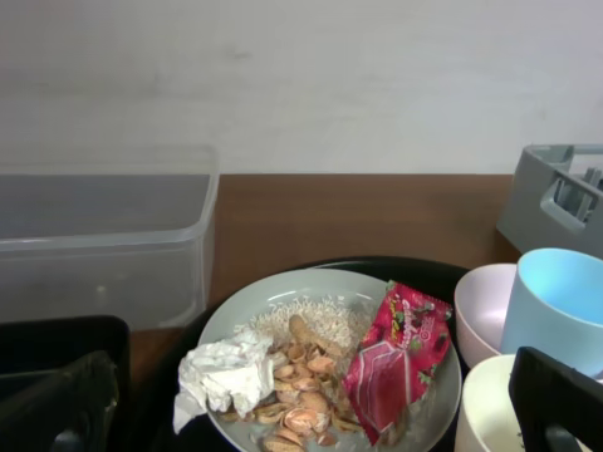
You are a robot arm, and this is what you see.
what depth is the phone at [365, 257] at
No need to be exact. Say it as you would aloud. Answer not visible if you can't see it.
not visible
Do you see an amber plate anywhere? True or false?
false
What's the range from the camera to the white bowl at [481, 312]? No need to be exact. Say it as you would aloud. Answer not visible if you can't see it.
three hundred twenty-seven millimetres
